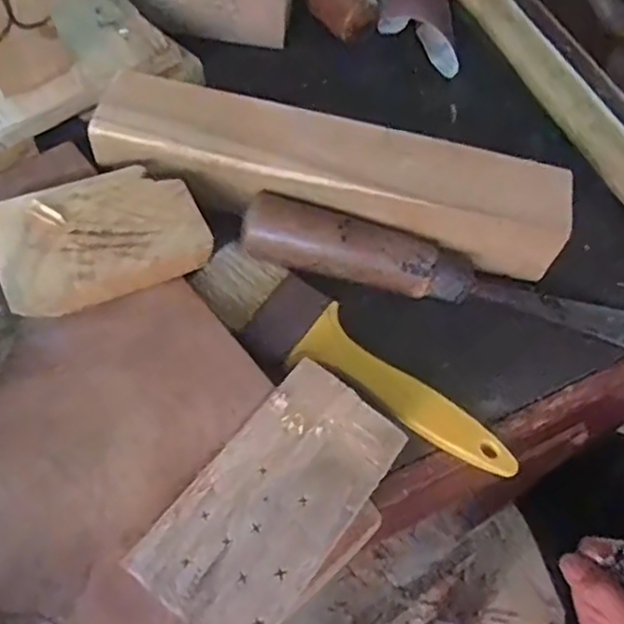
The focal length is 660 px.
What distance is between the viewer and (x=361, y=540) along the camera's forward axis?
0.27 metres

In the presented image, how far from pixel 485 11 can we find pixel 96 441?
354 millimetres

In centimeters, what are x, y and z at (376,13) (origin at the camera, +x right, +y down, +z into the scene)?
(4.3, -19.6, 43.3)

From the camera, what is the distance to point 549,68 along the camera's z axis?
0.40 meters

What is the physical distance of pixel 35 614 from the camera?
24.7 cm

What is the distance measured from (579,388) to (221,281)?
18.8 centimetres

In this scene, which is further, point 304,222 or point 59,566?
point 304,222

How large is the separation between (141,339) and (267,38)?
0.23 meters

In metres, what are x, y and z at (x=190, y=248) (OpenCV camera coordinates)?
(-0.057, -0.030, 0.309)

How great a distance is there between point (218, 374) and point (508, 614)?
841mm

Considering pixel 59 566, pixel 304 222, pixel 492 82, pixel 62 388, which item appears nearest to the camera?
pixel 59 566

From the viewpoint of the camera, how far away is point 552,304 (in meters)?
0.34

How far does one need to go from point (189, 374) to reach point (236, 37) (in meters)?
0.24

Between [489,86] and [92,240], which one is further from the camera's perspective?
[489,86]

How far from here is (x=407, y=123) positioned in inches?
17.43

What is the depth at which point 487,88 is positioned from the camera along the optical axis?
1.393 ft

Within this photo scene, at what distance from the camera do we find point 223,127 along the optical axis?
0.34m

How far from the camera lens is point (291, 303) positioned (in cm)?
33.4

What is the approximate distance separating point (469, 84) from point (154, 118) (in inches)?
8.27

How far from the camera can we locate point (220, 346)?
0.30 metres

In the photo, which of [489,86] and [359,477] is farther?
[489,86]

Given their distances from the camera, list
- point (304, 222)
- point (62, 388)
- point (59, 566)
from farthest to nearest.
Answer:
point (304, 222), point (62, 388), point (59, 566)

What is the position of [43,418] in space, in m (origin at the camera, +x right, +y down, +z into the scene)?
(-0.115, 0.046, 0.281)
